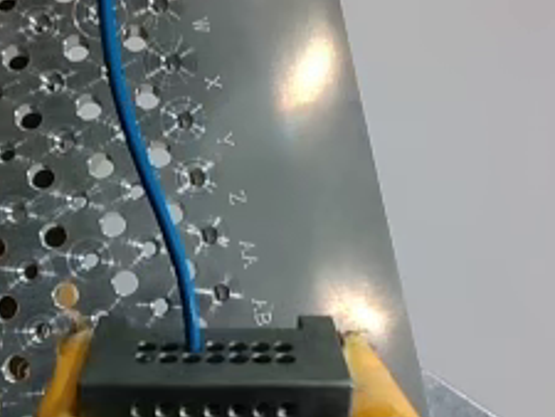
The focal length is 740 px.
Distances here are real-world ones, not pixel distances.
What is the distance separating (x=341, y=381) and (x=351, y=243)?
150 millimetres

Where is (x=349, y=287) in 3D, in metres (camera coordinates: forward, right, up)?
(0.255, 0.024, -0.027)

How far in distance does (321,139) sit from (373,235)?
0.037m

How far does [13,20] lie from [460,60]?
159 millimetres

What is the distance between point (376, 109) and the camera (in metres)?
0.275

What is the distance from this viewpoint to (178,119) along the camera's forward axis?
0.252 m

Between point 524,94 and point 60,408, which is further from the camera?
point 524,94

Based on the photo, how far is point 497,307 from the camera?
0.279 meters

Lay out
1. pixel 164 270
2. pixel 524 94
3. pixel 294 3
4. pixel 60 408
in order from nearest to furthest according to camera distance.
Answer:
pixel 60 408 < pixel 164 270 < pixel 294 3 < pixel 524 94

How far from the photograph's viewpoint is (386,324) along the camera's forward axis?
0.840ft

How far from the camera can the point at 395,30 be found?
28.0cm

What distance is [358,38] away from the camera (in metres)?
0.276

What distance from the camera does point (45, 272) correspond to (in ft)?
0.771

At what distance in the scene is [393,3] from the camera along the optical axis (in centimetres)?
28.1

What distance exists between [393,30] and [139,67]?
3.70 inches

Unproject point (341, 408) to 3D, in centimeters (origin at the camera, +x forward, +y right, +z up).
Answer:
(10.9, 0.9, -2.9)

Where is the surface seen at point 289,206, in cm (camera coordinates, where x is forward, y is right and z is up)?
(25.5, 0.4, 0.1)

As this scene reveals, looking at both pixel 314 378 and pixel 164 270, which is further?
pixel 164 270

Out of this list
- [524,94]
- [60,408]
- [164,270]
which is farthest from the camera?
[524,94]

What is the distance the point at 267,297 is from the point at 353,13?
4.23 inches

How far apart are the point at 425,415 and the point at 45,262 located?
0.138 metres

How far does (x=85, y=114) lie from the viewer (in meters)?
0.246

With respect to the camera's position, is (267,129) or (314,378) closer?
(314,378)
